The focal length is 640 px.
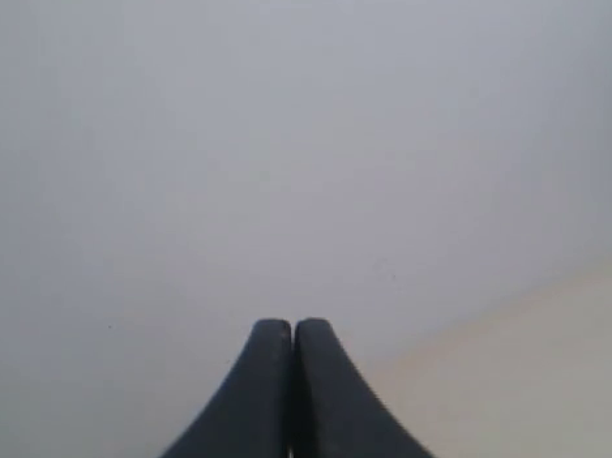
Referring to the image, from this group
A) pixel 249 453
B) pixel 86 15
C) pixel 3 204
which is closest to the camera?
pixel 249 453

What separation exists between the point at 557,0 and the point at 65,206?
57.1 cm

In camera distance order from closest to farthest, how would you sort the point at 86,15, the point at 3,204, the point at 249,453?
the point at 249,453, the point at 86,15, the point at 3,204

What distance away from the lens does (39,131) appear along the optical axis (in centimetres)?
67.1

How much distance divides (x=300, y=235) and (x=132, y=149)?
21.0cm

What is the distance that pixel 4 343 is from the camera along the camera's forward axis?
0.75 m

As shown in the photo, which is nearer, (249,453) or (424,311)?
(249,453)

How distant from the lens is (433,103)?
698 millimetres

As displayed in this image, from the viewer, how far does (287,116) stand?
2.272ft

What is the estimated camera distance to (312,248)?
74.2cm

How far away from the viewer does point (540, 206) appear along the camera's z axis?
29.20 inches

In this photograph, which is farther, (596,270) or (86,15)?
(596,270)

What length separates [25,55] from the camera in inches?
23.38

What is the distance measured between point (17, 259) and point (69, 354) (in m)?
0.13

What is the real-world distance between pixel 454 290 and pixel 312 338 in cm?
67.8

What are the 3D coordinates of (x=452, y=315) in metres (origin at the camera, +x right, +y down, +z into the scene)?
(0.172, 0.101, 0.775)

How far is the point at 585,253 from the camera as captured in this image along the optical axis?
76.3 cm

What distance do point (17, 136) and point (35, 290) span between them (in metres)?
0.19

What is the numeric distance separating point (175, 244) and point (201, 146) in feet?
0.39

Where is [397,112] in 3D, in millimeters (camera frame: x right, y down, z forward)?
(100, -127, 699)

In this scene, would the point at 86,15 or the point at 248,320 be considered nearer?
the point at 86,15

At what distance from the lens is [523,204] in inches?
29.12

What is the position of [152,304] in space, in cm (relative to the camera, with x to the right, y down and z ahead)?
(-17.8, 8.7, 74.7)
